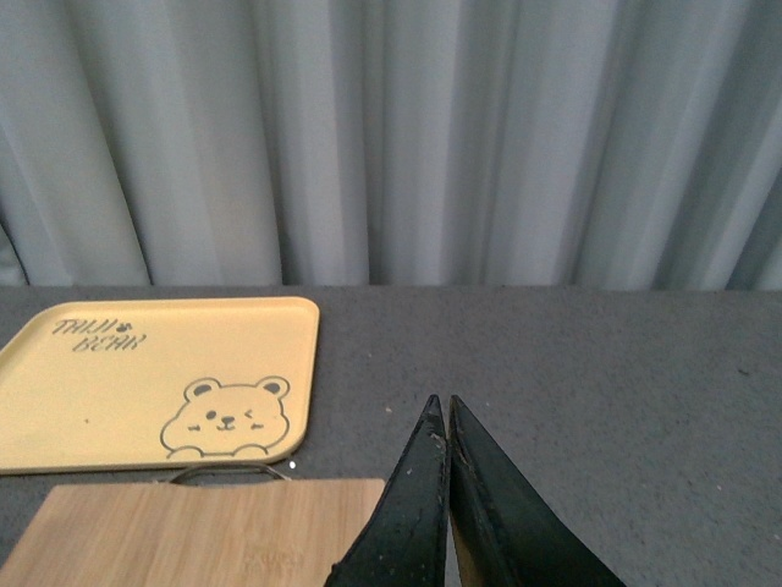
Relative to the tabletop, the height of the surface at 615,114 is 0.203 meters.
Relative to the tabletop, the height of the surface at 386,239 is 0.049 meters.
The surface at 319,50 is 0.270 meters above the tabletop.
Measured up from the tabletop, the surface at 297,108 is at 0.215 meters.
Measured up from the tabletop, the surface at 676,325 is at 0.000 meters.
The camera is 0.317 meters above the tabletop.
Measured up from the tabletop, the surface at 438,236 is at 0.068 meters.
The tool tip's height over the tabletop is 0.245 meters.
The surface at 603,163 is 0.147 meters above the tabletop.
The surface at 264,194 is 0.120 meters above the tabletop.
